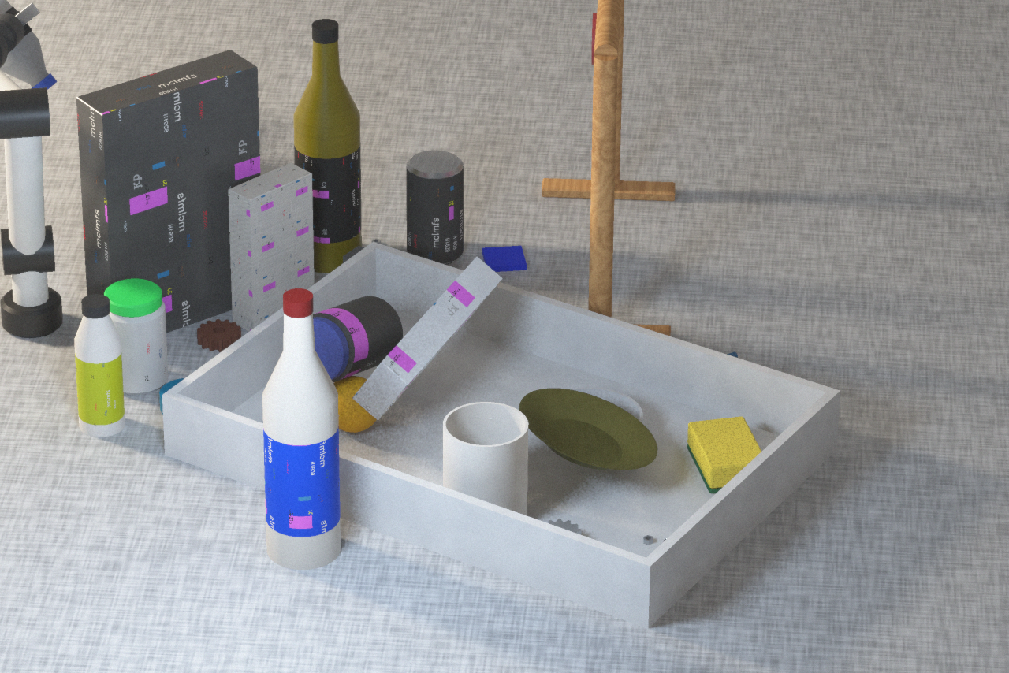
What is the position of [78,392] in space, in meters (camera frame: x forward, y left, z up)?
(4.138, 0.458, -0.060)

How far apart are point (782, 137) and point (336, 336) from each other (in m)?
0.897

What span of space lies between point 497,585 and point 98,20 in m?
1.410

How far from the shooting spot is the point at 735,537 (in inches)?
156.30

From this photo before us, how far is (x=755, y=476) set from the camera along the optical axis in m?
3.971

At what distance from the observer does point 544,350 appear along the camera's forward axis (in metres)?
4.291

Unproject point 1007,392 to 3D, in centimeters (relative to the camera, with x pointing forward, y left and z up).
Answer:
(424.6, -55.4, -6.1)

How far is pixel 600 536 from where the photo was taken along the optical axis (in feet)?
13.076

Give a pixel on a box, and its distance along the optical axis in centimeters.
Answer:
(168, 180), 425.1 centimeters

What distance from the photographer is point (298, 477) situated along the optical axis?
3.876 m

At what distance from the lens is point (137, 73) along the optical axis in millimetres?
4906

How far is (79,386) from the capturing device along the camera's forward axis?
4.132m

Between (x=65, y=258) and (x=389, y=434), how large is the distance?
1.798 feet

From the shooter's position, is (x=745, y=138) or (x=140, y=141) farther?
(x=745, y=138)

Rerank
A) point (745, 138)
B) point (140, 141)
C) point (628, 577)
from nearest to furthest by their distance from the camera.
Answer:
point (628, 577) < point (140, 141) < point (745, 138)

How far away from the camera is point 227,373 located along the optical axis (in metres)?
4.163

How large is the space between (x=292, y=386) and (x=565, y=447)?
34.6cm

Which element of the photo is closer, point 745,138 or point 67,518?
point 67,518
